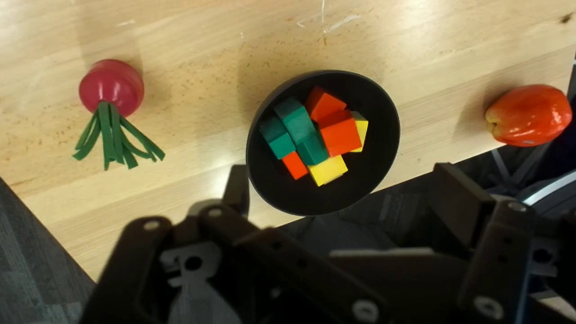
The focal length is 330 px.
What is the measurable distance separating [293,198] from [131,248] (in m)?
0.30

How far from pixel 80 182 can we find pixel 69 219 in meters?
0.05

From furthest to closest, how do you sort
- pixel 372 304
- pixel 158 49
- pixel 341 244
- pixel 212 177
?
pixel 341 244 > pixel 212 177 > pixel 158 49 > pixel 372 304

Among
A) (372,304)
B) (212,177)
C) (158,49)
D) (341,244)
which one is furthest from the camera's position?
(341,244)

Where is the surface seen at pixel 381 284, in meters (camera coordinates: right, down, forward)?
(0.023, 0.030, 0.083)

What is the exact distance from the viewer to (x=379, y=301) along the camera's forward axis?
2.72 inches

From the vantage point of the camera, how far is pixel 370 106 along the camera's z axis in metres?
0.35

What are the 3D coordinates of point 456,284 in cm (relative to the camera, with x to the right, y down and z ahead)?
(3.8, 2.8, 7.6)

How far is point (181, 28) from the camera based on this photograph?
32.7 cm

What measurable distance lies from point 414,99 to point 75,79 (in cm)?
37.8

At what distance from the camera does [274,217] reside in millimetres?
456

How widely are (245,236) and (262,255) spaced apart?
0.01 metres

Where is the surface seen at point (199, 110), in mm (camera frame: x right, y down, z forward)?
(-99, -58, 365)

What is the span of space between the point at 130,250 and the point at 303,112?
26.9 cm

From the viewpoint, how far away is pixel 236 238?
3.77 inches

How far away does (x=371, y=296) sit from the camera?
69 millimetres

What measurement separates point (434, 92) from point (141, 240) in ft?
1.32

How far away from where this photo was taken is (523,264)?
8.1 cm

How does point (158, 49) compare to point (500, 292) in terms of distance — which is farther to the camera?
point (158, 49)

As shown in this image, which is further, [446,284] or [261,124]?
[261,124]

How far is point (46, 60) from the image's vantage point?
0.32 m

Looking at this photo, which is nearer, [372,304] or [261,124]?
[372,304]

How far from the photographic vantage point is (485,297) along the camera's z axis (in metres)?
0.07
